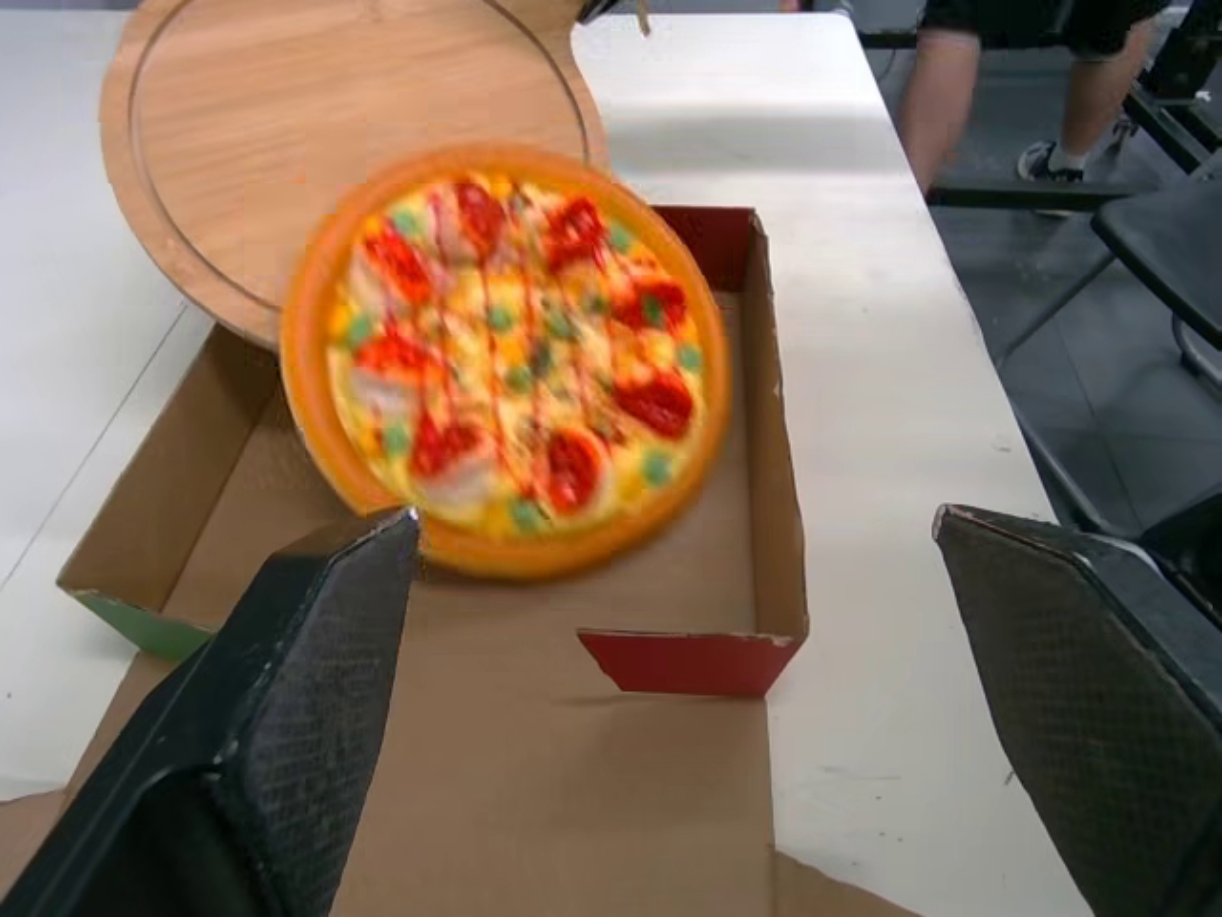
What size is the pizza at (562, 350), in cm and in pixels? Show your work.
Real span ≈ 14.5 cm
Opposite edges: (327, 385), (720, 328)
Span in the image = sqrt((720 - 327)^2 + (385 - 328)^2) = 397 px
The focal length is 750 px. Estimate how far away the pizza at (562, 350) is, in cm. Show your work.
Distance from the camera = focal length * real span / span in the image = 750 * 14.5 / 397 = 27.4 cm
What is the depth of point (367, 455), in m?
0.250
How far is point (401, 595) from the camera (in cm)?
9.4
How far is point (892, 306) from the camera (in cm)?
36.8
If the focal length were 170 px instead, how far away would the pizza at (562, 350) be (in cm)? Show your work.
Distance from the camera = focal length * real span / span in the image = 170 * 14.5 / 397 = 6.2 cm
